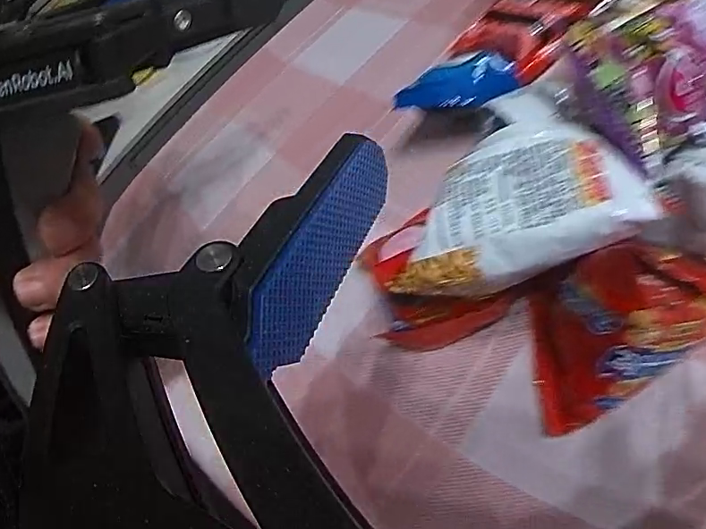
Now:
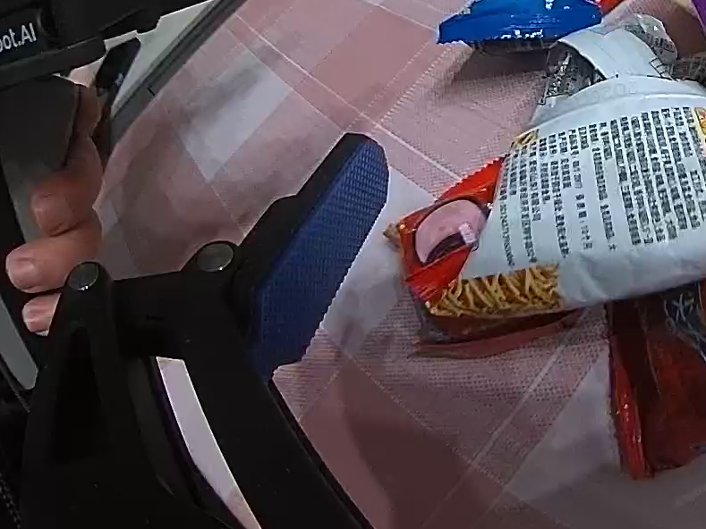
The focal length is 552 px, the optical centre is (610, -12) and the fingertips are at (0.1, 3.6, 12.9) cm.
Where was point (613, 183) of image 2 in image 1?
[512, 190]
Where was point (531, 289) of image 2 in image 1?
[457, 266]
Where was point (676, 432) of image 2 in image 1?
[579, 390]
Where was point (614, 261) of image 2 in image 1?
[513, 240]
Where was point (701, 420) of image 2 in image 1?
[592, 374]
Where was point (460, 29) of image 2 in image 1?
[412, 97]
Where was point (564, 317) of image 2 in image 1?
[493, 305]
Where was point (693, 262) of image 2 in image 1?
[567, 240]
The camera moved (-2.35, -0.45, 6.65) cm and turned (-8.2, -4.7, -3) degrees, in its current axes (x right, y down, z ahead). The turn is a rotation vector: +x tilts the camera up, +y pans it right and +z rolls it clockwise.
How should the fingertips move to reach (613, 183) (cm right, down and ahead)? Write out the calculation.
Same point in image 1: (512, 190)
Lens distortion: too large to triangulate
Estimated depth ≈ 13.9 cm
Right of the camera ≈ 0.1 cm
Down from the camera ≈ 5.1 cm
Offset = (right, down, depth) − fingertips = (0.1, 5.1, 13.9) − (0.1, 3.6, 12.9) = (0.0, 1.5, 1.0) cm
Is that point where the fingertips would close? maybe
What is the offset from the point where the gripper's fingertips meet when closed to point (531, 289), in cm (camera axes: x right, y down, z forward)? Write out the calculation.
Same point in image 1: (457, 266)
Lens distortion: too large to triangulate
Estimated depth ≈ 13.2 cm
Right of the camera ≈ -2.1 cm
Down from the camera ≈ 8.1 cm
Offset = (right, down, depth) − fingertips = (-2.1, 8.1, 13.2) − (0.1, 3.6, 12.9) = (-2.2, 4.5, 0.3) cm
Is that point where the fingertips would close? no
